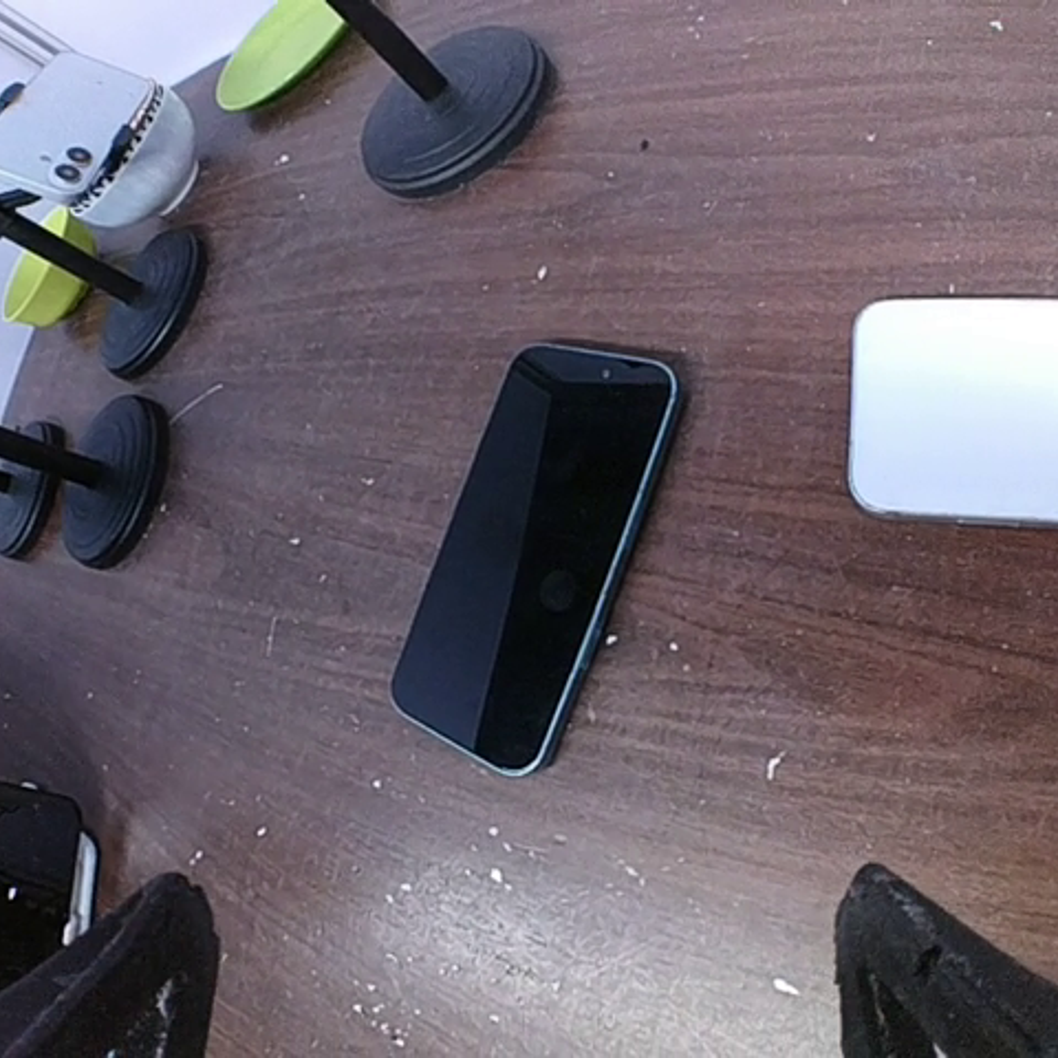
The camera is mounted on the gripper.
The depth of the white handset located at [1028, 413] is 180 mm.
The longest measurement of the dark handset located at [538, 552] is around 147 mm.
